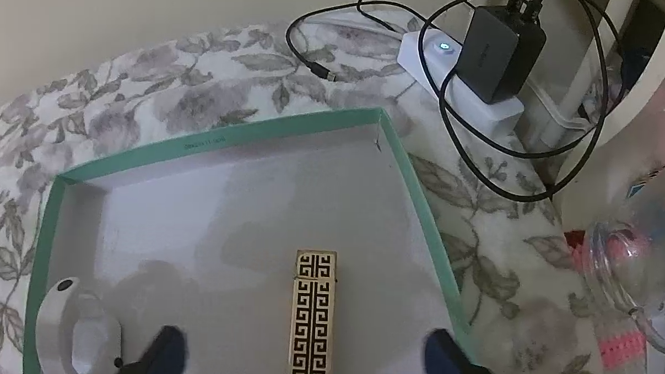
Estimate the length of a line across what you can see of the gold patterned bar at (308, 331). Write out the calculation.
Actual size ≈ 1.9 cm
Opposite edges: (291, 331), (331, 332)
Size in pixels = √((331 − 291)² + (332 − 331)²) = 40 px
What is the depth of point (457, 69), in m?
0.215
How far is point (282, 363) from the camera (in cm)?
16.1
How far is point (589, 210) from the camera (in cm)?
19.3
